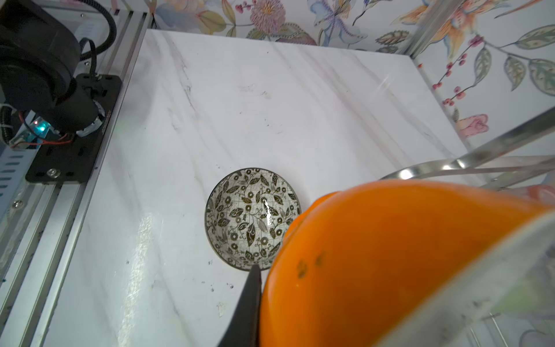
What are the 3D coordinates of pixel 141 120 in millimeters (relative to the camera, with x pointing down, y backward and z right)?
(-70, -336, -222)

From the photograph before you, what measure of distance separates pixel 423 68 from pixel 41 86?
81.5 centimetres

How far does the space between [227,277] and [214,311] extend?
0.036 m

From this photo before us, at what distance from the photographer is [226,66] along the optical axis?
16.87 inches

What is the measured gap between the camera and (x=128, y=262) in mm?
243

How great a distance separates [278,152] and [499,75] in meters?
0.508

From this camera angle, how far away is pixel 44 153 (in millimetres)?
275

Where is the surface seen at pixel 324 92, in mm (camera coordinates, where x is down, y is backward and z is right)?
(-154, -442, 125)

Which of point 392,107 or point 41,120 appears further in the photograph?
point 392,107

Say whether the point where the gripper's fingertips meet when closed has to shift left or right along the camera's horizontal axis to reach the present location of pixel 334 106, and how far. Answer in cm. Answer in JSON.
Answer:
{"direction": "right", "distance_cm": 14.3}

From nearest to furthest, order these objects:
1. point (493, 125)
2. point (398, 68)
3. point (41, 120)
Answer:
1. point (41, 120)
2. point (493, 125)
3. point (398, 68)

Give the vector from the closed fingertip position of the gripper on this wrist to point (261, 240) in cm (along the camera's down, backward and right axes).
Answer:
(4.9, -17.6, -1.1)

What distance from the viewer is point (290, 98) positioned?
41.7 cm

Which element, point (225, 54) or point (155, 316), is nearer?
point (155, 316)

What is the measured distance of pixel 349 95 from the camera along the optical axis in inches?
17.75

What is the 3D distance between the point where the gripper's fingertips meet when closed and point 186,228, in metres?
0.213

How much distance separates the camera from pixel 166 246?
0.258m

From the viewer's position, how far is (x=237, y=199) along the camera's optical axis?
0.281 meters

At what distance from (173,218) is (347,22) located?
61.5cm

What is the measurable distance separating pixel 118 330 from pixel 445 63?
82.4 cm

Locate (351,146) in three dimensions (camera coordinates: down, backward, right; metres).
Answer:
(-0.032, -0.382, 0.160)

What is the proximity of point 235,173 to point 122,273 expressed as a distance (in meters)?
0.176

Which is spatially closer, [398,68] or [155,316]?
[155,316]

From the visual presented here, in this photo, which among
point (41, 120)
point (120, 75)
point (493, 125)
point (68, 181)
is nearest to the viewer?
point (68, 181)

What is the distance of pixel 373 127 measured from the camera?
16.37 inches

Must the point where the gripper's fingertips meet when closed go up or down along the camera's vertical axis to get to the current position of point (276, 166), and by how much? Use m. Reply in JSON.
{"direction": "up", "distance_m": 0.047}

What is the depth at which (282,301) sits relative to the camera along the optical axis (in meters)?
0.060
